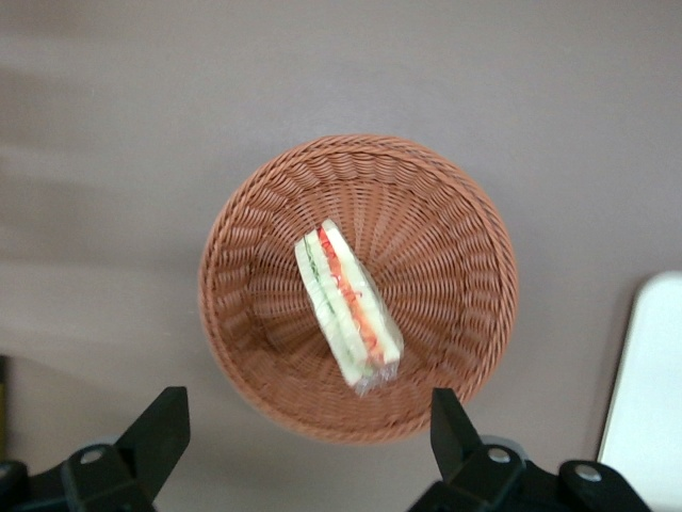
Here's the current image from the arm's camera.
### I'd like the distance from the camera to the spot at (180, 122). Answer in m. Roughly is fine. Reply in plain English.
The spot at (180, 122) lies at roughly 0.41 m from the camera.

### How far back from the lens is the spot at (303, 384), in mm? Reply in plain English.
The spot at (303, 384) has a depth from the camera of 432 mm.

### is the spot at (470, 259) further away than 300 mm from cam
yes

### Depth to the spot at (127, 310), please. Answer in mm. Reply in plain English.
The z-distance from the camera to the spot at (127, 310) is 441 mm.

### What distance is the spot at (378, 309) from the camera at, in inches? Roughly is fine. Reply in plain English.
In camera coordinates, the spot at (378, 309) has a depth of 13 in.

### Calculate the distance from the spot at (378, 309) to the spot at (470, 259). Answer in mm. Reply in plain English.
The straight-line distance between the spot at (378, 309) and the spot at (470, 259) is 128 mm.

